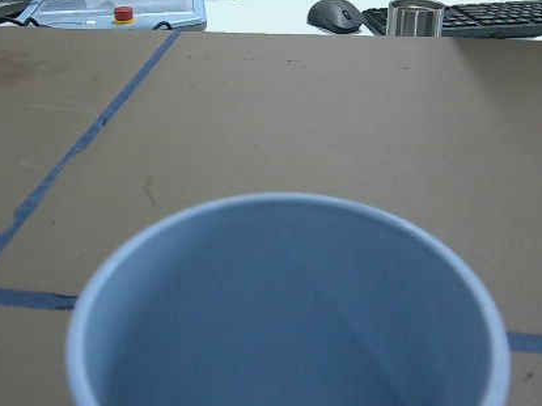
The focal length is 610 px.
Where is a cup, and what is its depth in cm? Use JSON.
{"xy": [265, 313], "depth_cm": 15.3}
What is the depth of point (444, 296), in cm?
12.3
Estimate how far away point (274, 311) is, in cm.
15.3
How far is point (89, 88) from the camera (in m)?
0.50
